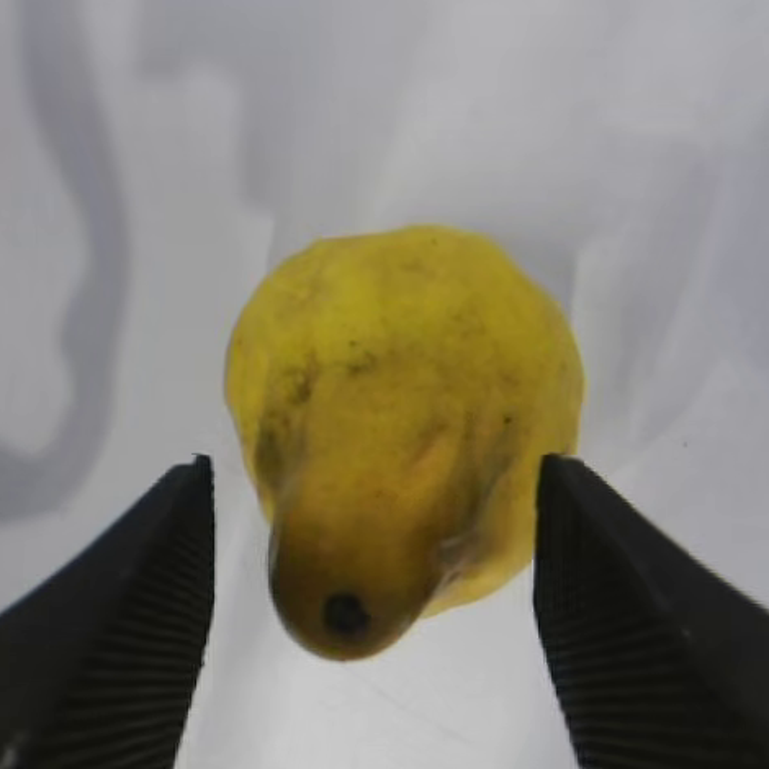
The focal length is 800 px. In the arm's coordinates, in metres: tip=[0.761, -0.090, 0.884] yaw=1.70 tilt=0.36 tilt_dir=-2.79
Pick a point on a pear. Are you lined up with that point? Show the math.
Pear: pixel (400, 426)
Going straight down, the gripper lands at: (370, 515)
Gap right in the picture ≈ 0.004 m
Gap up in the picture ≈ 0.014 m
Picture right, in the arm's axes = (cos(yaw), sin(yaw)) = (cos(1.70), sin(1.70)) = (-0.129, 0.992)
Picture up, in the arm's axes = (-sin(yaw), cos(yaw)) = (-0.992, -0.129)
Move = gap right · picture right + gap up · picture up = 0.004 · (-0.129, 0.992) + 0.014 · (-0.992, -0.129) = (-0.014, 0.002) m
New position = tip + move = (0.761, -0.090) + (-0.014, 0.002) = (0.747, -0.088) m
Length of the move = √((-0.014)² + 0.002²) = 0.014 m
Lined up (within 0.02 m)? 0.014 < 0.02, so yes
